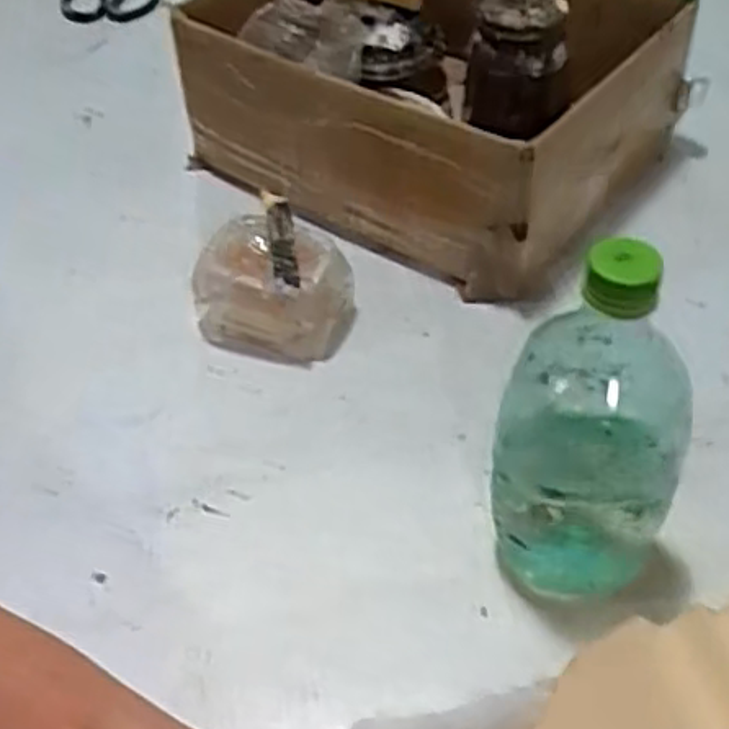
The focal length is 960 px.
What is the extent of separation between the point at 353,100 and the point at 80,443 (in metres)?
0.281

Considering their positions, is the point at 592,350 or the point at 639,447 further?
the point at 592,350

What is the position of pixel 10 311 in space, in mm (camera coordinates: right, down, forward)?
(-258, -39, 697)

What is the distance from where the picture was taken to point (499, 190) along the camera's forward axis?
1.987ft

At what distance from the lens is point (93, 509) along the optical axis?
0.560m

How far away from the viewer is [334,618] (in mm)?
507

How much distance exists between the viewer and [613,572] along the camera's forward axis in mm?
486

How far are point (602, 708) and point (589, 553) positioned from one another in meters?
0.144

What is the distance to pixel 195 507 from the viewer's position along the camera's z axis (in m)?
0.559

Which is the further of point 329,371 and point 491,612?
point 329,371

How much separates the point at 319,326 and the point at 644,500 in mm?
249

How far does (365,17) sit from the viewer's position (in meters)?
0.809

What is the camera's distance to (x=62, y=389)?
62.7cm

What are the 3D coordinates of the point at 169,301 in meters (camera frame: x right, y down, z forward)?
(-0.138, -0.044, 0.675)

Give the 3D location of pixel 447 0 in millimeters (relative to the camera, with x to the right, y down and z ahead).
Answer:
(77, -340, 897)

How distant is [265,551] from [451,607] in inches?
4.32

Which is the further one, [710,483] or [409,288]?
[409,288]

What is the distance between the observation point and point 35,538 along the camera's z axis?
0.547 m

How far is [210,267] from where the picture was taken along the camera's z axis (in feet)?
2.056

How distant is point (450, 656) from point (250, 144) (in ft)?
1.378

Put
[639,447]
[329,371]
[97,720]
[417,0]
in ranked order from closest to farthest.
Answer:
[97,720]
[639,447]
[329,371]
[417,0]

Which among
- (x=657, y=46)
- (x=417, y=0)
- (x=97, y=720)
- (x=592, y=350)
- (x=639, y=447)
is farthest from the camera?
(x=417, y=0)

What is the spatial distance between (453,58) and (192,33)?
0.815 feet
